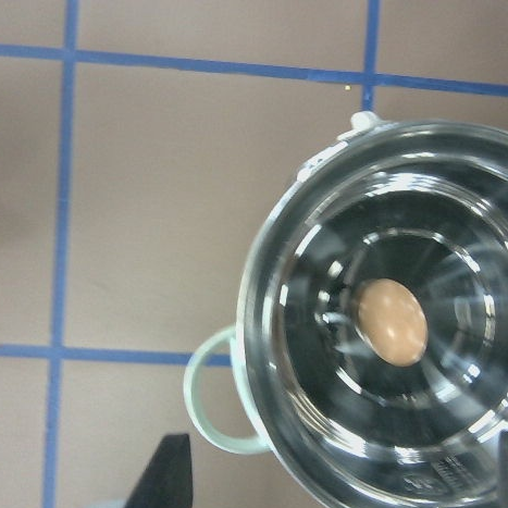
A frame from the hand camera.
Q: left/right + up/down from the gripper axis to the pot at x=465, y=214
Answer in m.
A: 0.110m to the right; 0.070m up
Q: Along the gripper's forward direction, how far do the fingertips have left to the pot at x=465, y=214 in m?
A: 0.226m
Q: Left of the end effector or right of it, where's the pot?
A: right
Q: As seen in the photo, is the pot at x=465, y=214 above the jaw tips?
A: yes
